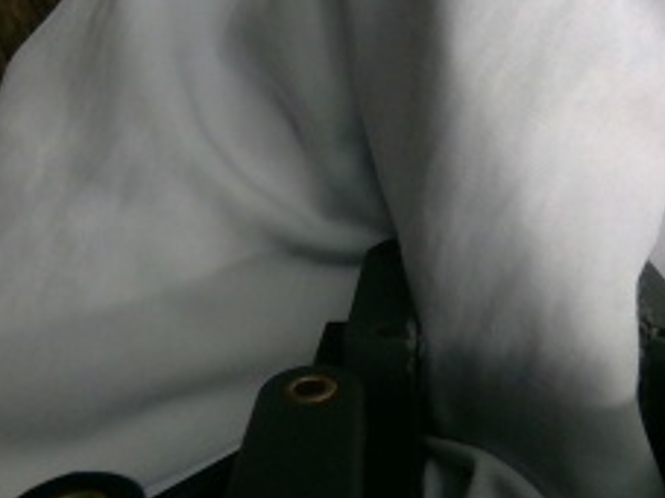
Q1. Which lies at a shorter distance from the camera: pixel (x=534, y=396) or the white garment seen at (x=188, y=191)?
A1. Pixel (x=534, y=396)

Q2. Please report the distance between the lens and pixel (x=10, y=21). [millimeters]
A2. 178 millimeters

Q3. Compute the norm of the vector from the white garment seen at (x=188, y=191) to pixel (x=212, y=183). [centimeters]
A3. 0.4 centimeters

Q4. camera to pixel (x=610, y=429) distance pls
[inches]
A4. 2.7 inches

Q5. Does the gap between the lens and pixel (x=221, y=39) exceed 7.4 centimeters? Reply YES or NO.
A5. YES

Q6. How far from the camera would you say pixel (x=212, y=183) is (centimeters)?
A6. 9.9 centimeters

